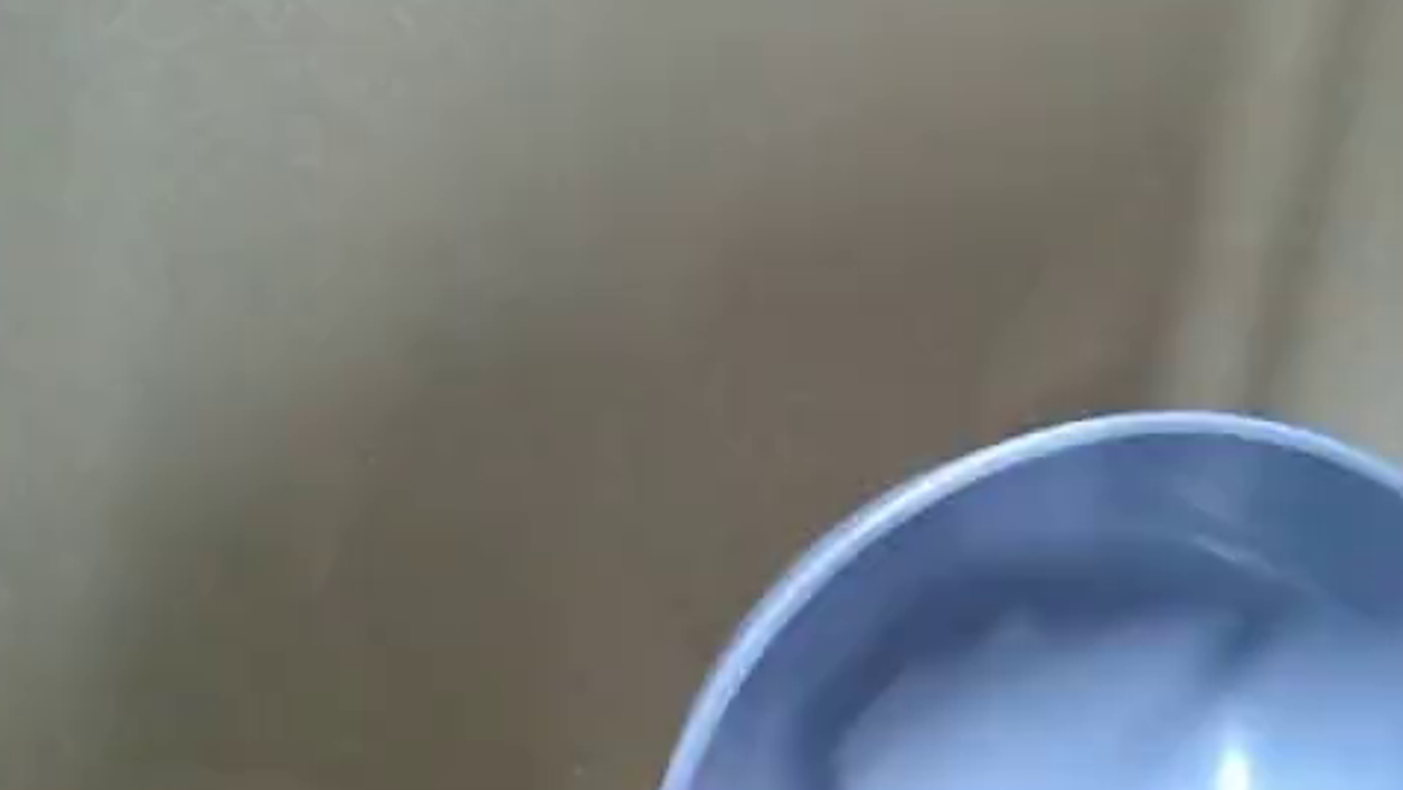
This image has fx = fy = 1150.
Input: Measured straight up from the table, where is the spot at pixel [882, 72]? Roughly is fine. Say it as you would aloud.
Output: zero millimetres
